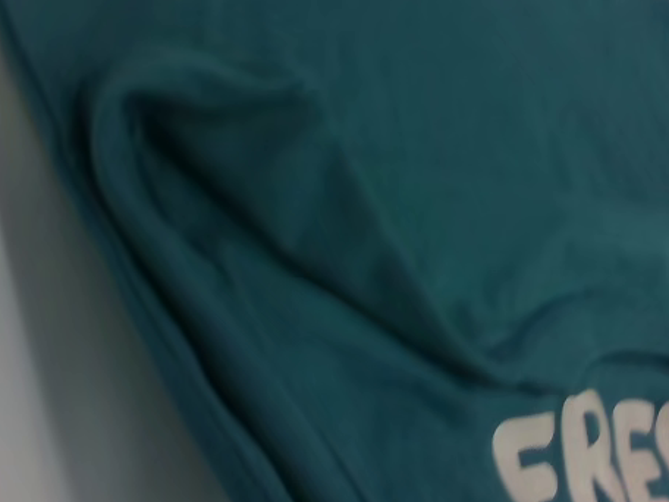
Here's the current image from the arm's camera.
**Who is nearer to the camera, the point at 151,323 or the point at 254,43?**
the point at 151,323

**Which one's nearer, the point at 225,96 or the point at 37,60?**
the point at 37,60

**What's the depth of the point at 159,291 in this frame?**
26.3 cm

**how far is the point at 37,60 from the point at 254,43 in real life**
10.0 cm

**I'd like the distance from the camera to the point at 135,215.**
26.0 cm

